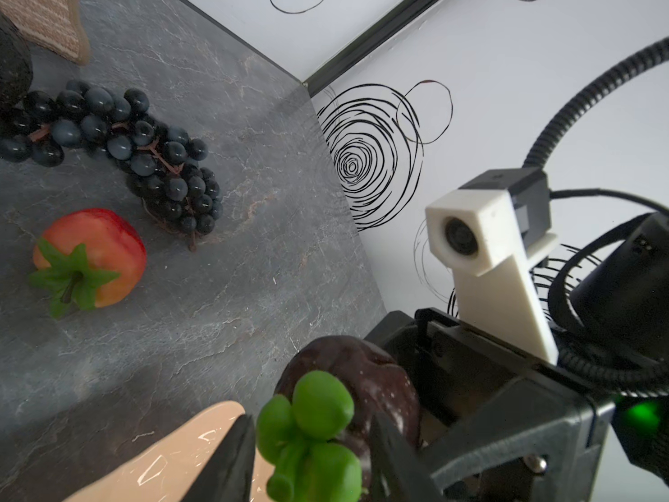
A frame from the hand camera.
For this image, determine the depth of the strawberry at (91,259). About 0.170 m.
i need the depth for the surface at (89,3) 0.279 m.
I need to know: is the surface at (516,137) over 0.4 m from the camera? yes
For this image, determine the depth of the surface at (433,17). The surface at (433,17) sits about 0.649 m away.
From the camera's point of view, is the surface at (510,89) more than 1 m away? no
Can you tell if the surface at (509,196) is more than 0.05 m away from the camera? yes
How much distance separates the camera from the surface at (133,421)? 0.200 m or so.
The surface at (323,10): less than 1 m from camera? yes
